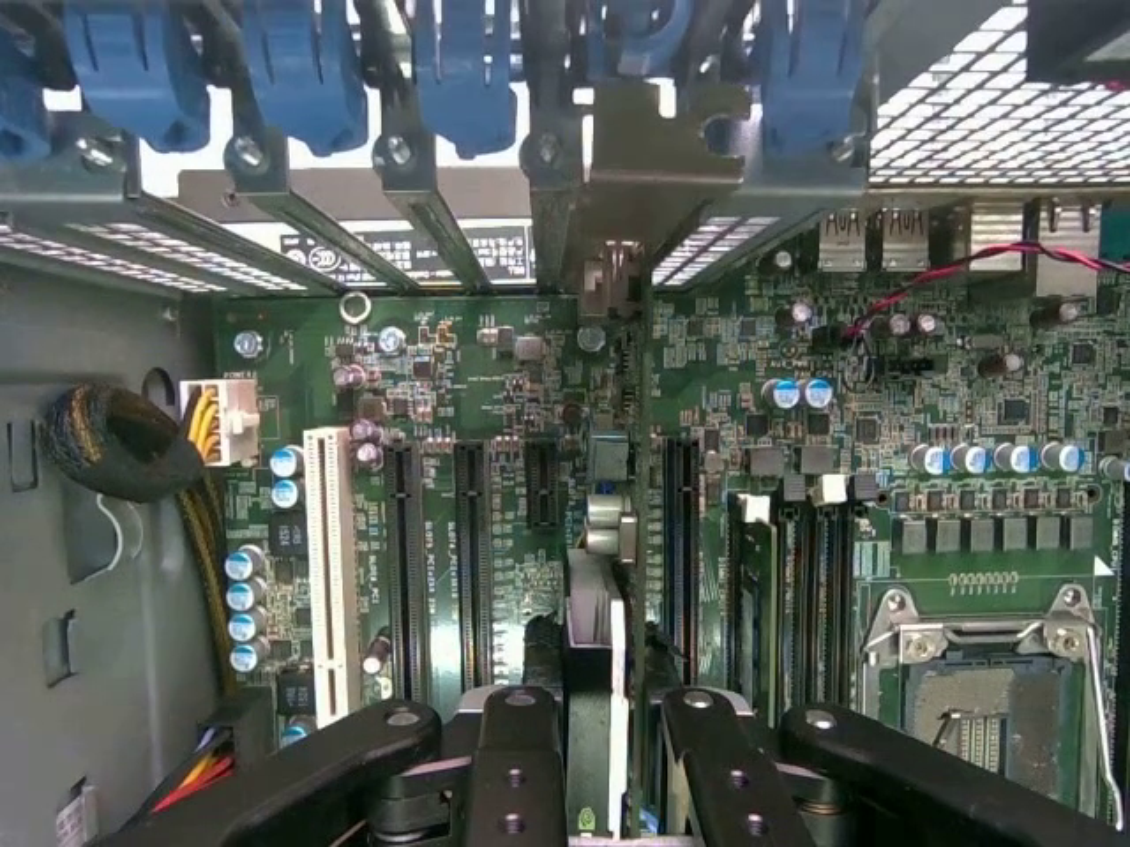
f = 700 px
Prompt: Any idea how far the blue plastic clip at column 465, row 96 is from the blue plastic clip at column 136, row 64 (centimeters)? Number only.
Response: 3.8

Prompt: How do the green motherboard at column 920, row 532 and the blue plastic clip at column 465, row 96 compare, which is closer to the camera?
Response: blue plastic clip

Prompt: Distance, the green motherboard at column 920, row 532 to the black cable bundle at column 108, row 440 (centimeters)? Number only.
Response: 21.4

